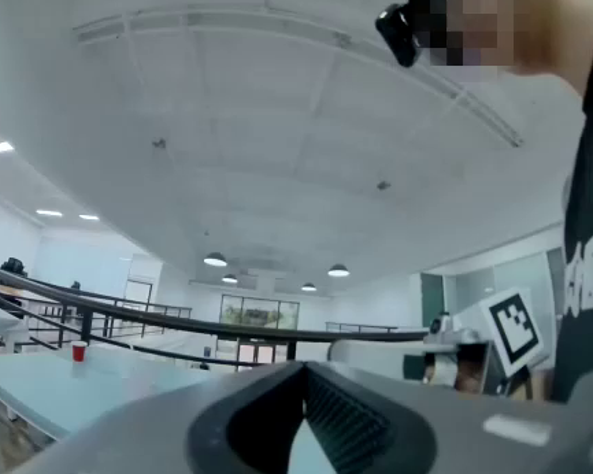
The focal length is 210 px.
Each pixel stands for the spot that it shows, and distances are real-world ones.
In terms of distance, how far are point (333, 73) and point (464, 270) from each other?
6.049 metres

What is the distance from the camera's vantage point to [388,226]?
5718 mm

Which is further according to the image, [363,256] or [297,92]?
[363,256]

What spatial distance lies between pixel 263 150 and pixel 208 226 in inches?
148.21

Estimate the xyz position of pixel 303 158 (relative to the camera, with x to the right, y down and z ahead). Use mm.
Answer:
(125, -1492, 3840)

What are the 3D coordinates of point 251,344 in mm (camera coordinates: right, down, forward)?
(-2185, 5074, 8867)

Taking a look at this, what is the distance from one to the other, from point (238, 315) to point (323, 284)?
3.649 meters

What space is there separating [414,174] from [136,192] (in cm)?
556.7

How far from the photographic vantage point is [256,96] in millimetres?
2727

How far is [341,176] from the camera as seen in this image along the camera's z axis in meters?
4.176

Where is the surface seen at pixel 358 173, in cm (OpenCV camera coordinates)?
(122.2, -129.5, 402.5)

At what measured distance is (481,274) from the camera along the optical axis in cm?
453.5

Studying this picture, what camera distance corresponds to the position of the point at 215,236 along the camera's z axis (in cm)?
702.2

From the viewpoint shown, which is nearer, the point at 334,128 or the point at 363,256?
the point at 334,128

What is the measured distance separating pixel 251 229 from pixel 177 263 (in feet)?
9.114

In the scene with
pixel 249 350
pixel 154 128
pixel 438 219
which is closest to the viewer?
pixel 154 128

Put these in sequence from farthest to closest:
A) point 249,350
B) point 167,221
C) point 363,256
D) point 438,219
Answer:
point 249,350
point 363,256
point 167,221
point 438,219

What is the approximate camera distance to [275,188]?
15.656 feet

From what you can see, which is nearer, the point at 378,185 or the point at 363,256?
the point at 378,185

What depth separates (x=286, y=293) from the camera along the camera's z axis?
822.8 centimetres

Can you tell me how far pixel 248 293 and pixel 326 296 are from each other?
3.217m

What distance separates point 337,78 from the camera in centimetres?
237.9

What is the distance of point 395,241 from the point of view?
5379 mm
